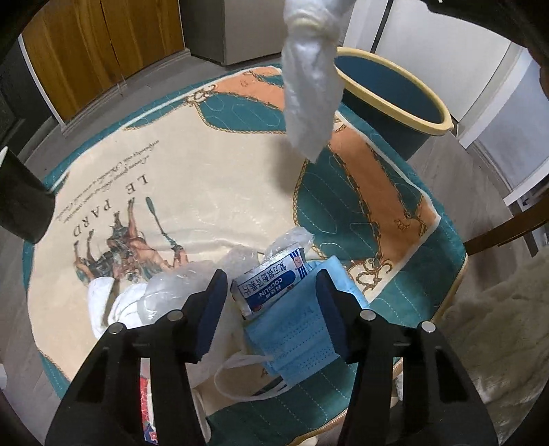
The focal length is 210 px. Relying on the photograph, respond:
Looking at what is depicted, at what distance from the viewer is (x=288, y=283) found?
0.127 m

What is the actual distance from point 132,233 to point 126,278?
0.137 feet

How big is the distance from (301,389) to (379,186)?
0.197 metres

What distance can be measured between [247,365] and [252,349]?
0.019m

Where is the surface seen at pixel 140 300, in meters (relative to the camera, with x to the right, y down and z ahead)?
(-0.098, 0.056, 0.128)

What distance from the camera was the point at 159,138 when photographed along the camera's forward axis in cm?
20.7

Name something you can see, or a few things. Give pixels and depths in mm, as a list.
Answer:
- small white-and-blue printed box (268,283): 121 mm
- pale blue pleated face mask (295,336): 112 mm

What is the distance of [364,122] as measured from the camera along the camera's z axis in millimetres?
228

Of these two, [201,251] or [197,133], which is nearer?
[201,251]

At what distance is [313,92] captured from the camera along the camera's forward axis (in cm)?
8.3

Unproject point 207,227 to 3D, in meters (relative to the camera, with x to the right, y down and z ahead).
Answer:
(-0.053, 0.002, 0.170)

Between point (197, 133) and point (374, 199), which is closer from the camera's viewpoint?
point (374, 199)

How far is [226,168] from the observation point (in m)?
0.195

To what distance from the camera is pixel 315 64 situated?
0.072 meters

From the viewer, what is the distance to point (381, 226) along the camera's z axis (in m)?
0.175

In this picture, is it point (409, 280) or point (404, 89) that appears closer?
point (409, 280)

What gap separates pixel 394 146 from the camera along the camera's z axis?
28.2cm

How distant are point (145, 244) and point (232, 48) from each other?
793 mm
